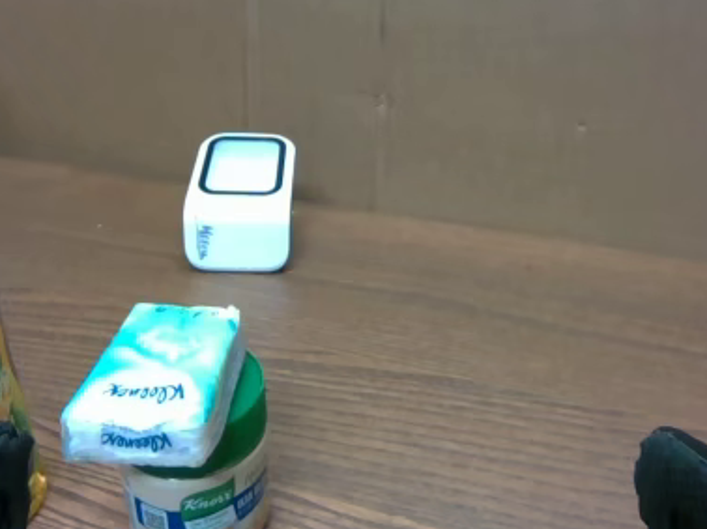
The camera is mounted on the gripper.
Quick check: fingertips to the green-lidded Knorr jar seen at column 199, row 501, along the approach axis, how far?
I'd say 4.3 inches.
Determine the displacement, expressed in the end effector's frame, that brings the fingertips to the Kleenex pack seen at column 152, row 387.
Shift 2.8 inches left, 2.8 inches down and 4.1 inches forward.
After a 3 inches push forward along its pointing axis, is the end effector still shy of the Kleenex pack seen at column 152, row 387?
yep
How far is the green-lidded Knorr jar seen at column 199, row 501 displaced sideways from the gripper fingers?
Estimate: 2.4 inches left.
